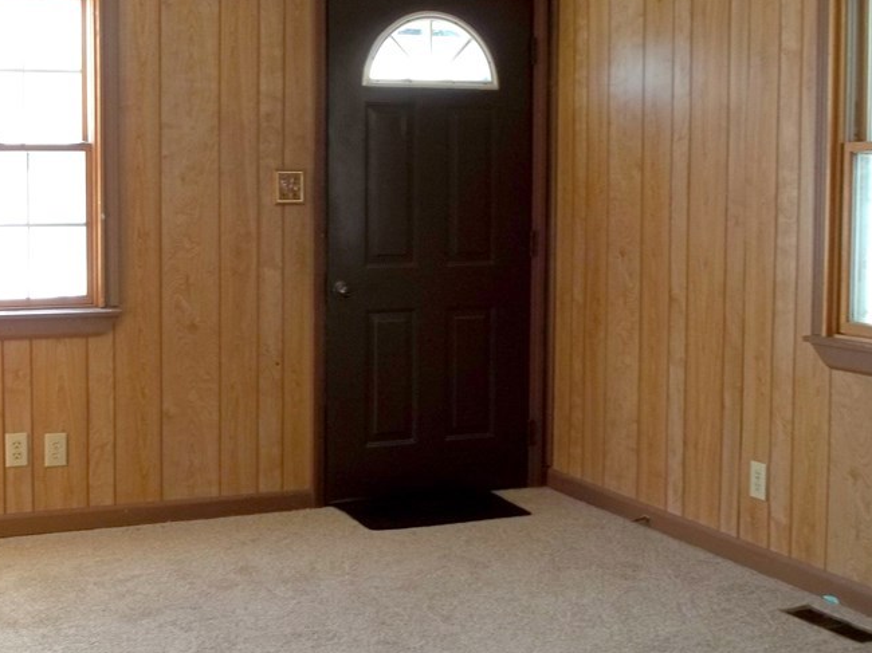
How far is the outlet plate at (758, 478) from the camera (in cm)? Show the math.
Endpoints: (758, 460), (757, 500)
Actual size ≈ 13.3 cm
Apparent size = sqrt((758 - 757)^2 + (500 - 460)^2) = 40 px
Focal length ≈ 1310 px
Depth = focal length * actual size / apparent size = 1310 * 13.3 / 40 = 435.6 cm
